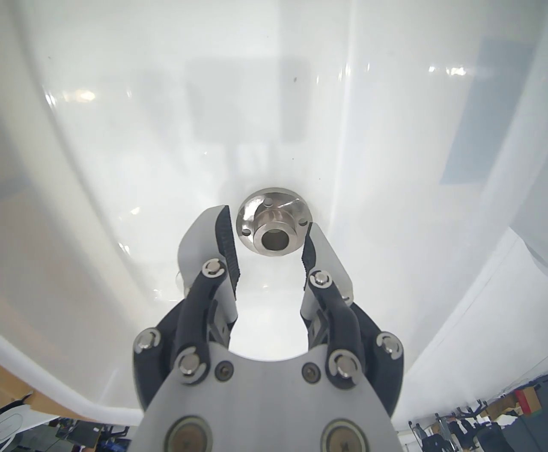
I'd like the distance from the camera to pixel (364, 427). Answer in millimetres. 50 mm
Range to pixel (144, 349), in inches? 2.6 in
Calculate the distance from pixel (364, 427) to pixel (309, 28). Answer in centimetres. 15.9 cm
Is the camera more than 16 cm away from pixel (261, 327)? yes
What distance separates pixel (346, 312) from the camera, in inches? 2.9 in
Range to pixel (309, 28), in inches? 3.8 in
